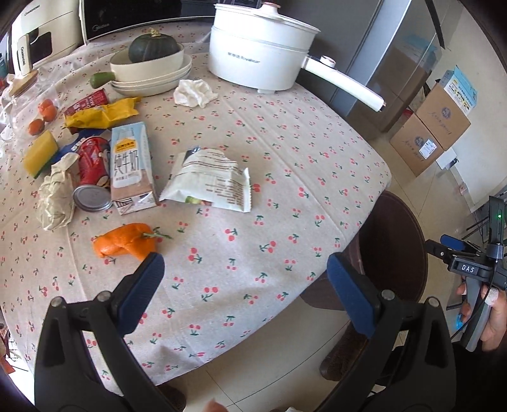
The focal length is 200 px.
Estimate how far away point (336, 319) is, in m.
0.460
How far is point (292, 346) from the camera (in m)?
0.406
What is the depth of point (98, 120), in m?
0.200
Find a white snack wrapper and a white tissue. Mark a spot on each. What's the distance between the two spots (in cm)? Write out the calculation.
White snack wrapper: pixel (209, 181), depth: about 20.2 cm
White tissue: pixel (193, 92), depth: about 28.2 cm
Difference in the image plane: about 16.7 cm
Depth difference = 28.2 - 20.2 = 8.0 cm
Straight-line distance = sqrt(difference in the image plane^2 + depth difference^2) = sqrt(16.7^2 + 8.0^2) = 18.5 cm
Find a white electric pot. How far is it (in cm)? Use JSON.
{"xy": [263, 48], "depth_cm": 27.3}
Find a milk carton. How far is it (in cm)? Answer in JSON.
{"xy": [131, 165], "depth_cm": 18.4}
